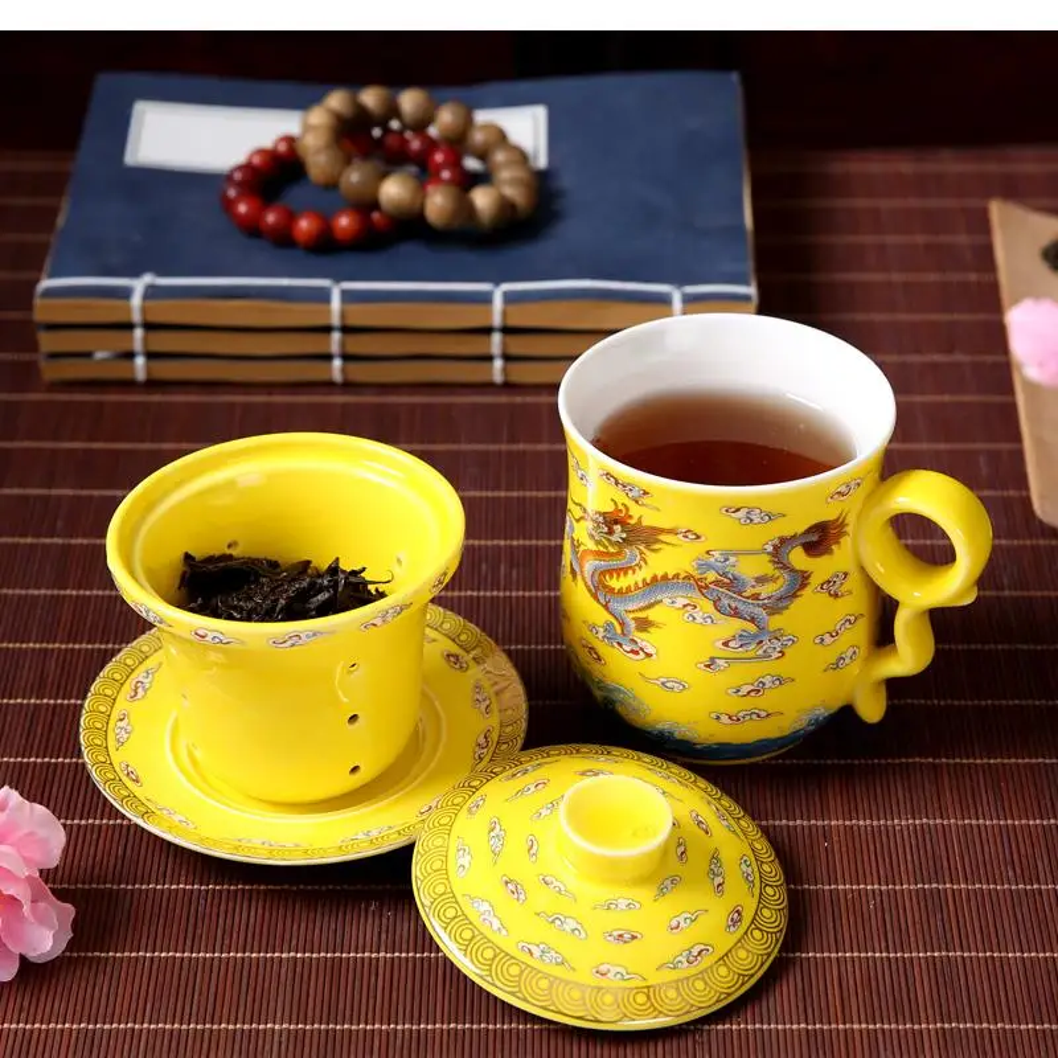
Q: how wide is the yellow ceramic lid at pixel [599, 886], more than 40 millimetres? True or false?
A: true
Q: Please work out how wide the dragon motif mug at pixel [749, 556] is. Report lengths in millimetres. Digits only.
A: 109
Q: What's the camera's distance to the blue cloth book cover at pixel [532, 278]? Report lengths in millimetres. Digits only.
A: 766
Q: Give an estimate of the overall length of the blue cloth book cover at pixel [532, 278]. Report lengths in millimetres. Digits only.
A: 230
Q: Please report the distance between the lens and the yellow ceramic lid at pixel [599, 886]. Report lengths in millimetres. Digits only.
A: 554
